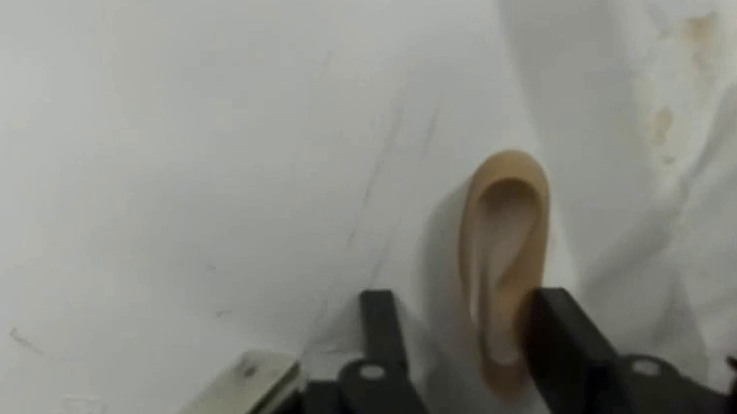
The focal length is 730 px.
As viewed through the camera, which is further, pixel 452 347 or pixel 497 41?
pixel 452 347

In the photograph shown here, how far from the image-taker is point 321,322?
16.8 centimetres

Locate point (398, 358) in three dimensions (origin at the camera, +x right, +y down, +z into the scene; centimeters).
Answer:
(0.5, 2.8, 13.1)

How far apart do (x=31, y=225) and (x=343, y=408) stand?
0.082m

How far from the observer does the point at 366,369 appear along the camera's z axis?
0.126 m

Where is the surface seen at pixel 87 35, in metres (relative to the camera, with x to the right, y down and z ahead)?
(-0.054, -0.033, 0.140)

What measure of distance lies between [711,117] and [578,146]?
2.5 cm

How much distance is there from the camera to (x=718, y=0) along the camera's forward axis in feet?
0.459

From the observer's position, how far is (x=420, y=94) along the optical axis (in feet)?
0.485

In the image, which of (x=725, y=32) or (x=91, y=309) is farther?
(x=91, y=309)

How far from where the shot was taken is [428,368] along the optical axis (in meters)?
0.174

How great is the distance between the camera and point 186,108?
0.147 metres

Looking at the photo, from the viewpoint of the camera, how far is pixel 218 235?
6.21 inches

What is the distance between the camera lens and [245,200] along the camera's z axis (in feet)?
0.509

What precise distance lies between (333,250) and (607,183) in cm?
6.0

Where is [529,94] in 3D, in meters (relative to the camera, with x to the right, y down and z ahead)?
(0.032, -0.022, 0.148)

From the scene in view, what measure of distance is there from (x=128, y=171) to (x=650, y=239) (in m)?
0.113

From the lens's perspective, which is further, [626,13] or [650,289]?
[650,289]

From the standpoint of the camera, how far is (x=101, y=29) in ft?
0.459

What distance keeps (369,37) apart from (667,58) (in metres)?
0.057
